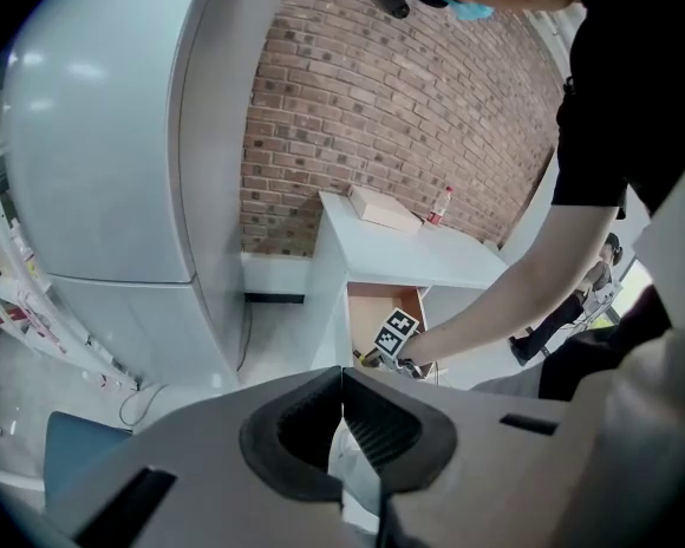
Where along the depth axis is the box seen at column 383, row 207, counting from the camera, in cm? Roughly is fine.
65 centimetres
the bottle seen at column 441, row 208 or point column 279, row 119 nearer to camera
point column 279, row 119
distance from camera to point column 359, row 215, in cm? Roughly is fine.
66 centimetres
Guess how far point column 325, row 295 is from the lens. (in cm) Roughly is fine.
67 centimetres
